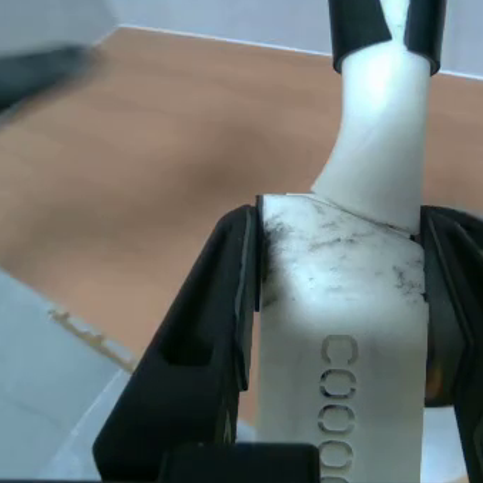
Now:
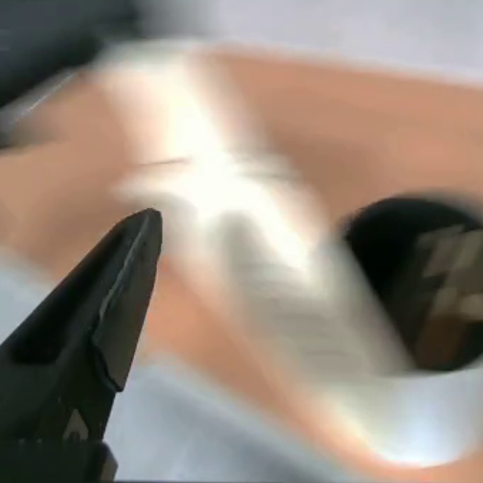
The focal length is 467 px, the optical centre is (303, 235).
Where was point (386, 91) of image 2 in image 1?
hidden
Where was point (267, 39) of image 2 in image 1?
[277, 27]
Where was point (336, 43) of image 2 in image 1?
hidden
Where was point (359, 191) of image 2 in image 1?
hidden
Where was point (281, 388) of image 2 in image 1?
hidden
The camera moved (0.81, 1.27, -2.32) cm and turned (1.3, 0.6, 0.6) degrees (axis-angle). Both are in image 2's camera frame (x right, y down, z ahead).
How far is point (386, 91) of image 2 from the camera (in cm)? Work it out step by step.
Match in image 1: hidden, so can't triangulate
Depth ≈ 83.3 cm
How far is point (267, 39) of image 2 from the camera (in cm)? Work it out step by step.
Match in image 1: (277, 27)
Lens distortion: small
Corrected for the turn = (277, 27) rotated by (-1.3, -0.6, -0.6) degrees = (270, 40)
Parallax in x = 270 - 267 = 3 px, too small to triangulate
Depth ≈ 91.9 cm
